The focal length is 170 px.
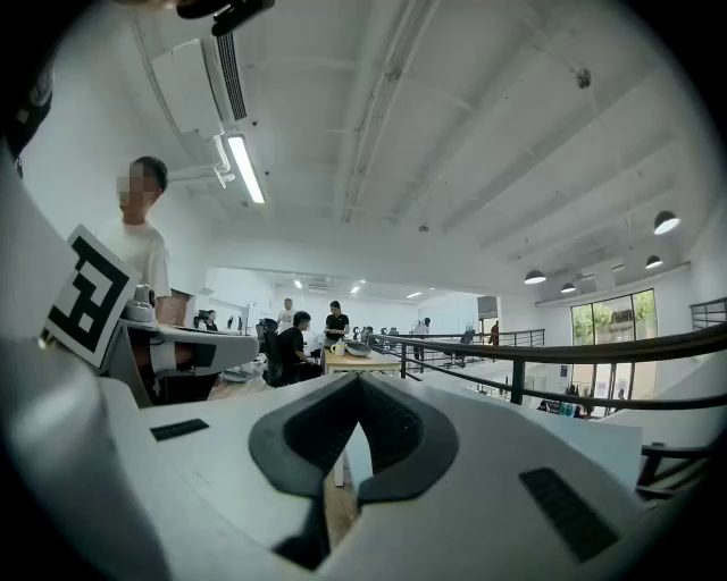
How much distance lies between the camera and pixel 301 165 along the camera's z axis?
2.40m

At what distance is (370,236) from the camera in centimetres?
394.4

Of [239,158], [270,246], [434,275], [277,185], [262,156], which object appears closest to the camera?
[239,158]

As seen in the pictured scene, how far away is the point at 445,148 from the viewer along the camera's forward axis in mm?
2046

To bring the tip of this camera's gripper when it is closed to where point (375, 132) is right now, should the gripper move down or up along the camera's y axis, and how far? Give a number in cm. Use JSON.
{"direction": "up", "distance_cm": 215.4}

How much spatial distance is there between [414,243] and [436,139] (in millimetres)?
2443

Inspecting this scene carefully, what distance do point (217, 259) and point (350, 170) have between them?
339.7 cm

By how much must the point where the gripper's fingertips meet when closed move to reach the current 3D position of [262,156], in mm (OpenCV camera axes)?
(-1602, -2165, 2007)

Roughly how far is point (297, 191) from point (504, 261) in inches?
246.57

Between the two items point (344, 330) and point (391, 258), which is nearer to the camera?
point (344, 330)

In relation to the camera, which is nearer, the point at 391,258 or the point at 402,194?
the point at 402,194

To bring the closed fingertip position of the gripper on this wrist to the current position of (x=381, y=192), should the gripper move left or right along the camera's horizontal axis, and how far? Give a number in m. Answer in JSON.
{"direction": "right", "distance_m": 0.349}

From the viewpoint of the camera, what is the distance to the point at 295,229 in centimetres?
366.2

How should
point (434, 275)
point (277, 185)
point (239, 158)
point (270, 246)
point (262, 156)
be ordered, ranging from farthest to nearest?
point (434, 275) > point (270, 246) > point (277, 185) > point (262, 156) > point (239, 158)

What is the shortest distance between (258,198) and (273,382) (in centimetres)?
265.1

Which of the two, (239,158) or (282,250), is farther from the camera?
(282,250)

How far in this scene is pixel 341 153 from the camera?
2.13 metres

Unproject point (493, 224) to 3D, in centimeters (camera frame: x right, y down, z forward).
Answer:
(324.9, -159.8, 356.1)

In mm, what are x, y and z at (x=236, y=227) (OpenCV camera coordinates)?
(-3000, -1430, 3410)

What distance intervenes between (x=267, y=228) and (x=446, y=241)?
4.53 m

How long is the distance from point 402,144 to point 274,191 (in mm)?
2496

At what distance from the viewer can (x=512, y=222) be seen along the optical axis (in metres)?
3.35

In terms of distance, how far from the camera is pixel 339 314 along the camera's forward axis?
298.8cm

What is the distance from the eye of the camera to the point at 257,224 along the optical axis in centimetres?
351.5

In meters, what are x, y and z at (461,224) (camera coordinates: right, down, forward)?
(2.426, -1.580, 3.779)

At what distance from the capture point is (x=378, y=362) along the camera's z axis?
1.82 metres

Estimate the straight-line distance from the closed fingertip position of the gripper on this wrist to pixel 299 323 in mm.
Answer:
2508
